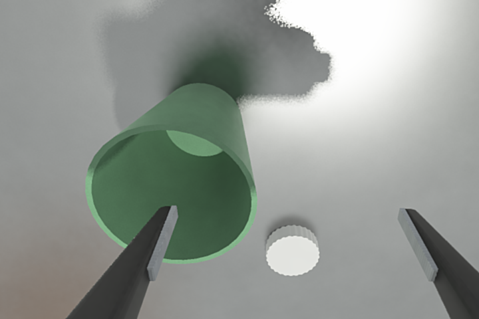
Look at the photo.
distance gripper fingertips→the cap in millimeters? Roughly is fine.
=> 194 millimetres
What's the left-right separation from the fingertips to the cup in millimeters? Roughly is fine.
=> Left 74 millimetres
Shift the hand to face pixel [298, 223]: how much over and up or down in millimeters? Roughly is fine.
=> Right 17 millimetres, then down 120 millimetres
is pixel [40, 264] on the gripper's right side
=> No
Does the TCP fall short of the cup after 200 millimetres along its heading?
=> No
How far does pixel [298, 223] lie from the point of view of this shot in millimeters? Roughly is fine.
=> 340 millimetres
